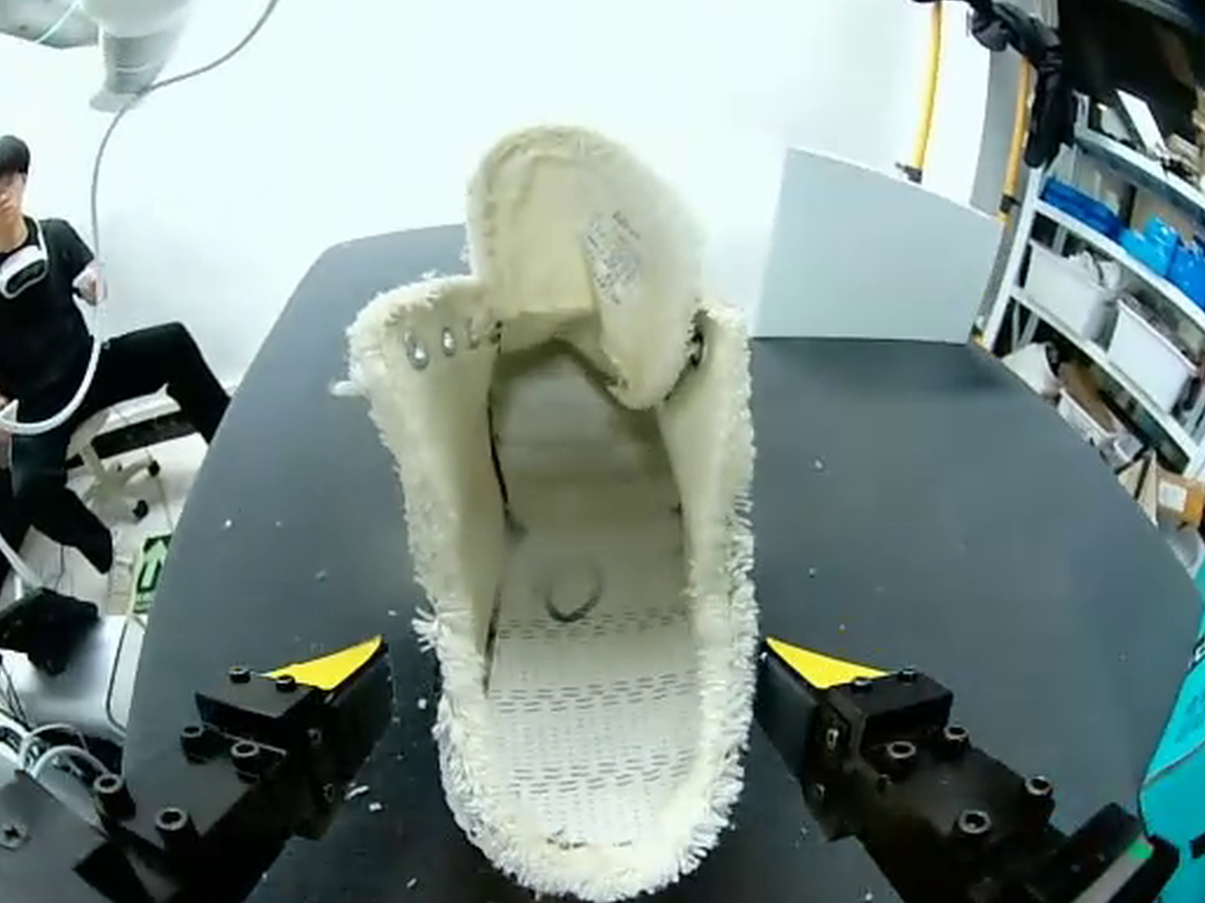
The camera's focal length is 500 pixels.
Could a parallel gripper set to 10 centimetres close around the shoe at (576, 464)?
Yep
